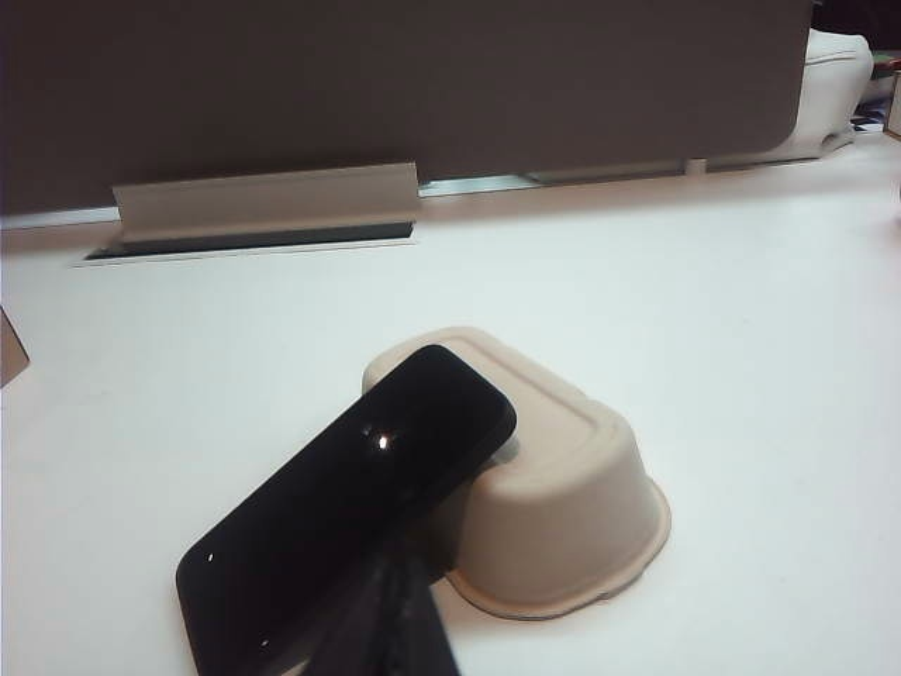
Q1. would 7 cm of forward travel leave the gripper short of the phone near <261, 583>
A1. yes

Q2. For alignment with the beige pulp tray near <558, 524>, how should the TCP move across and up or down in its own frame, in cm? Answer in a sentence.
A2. Move the gripper 4.7 cm right and 12.1 cm down.

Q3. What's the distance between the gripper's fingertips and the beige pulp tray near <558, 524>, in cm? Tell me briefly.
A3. About 17.8 cm.

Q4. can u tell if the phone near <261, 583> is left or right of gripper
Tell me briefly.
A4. left

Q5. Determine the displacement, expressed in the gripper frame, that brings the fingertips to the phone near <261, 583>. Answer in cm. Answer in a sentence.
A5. Measured from the fingertips in the tool frame, the phone near <261, 583> lies 7.5 cm left, 14.5 cm down and 11.0 cm forward.

